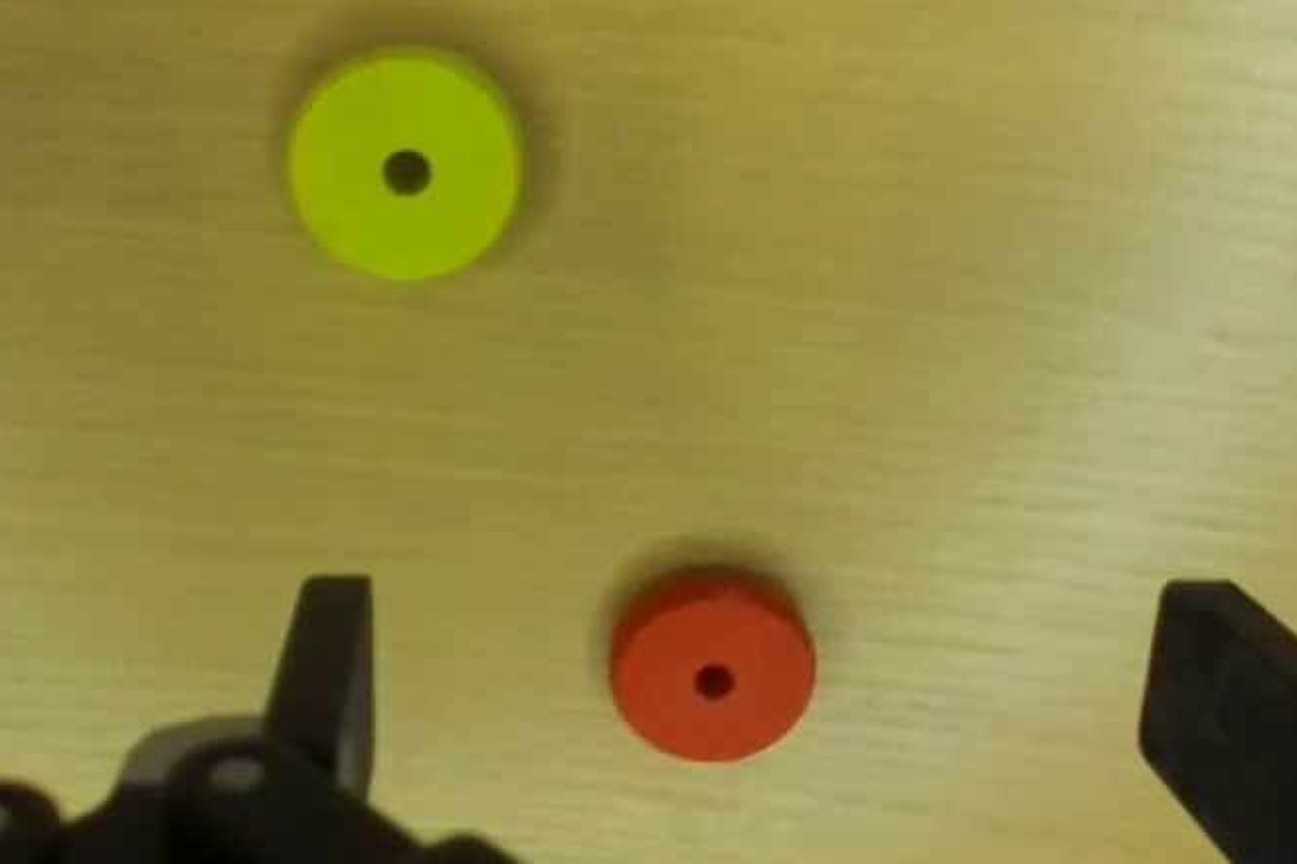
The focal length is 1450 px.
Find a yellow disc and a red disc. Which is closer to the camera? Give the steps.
Yellow disc: at (354, 169), depth: about 22.5 cm
Red disc: at (681, 679), depth: about 26.4 cm
Compare the depths: 22.5 < 26.4
Closer to the camera: yellow disc
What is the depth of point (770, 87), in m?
0.228
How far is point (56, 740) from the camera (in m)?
0.286
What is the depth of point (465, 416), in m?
0.254
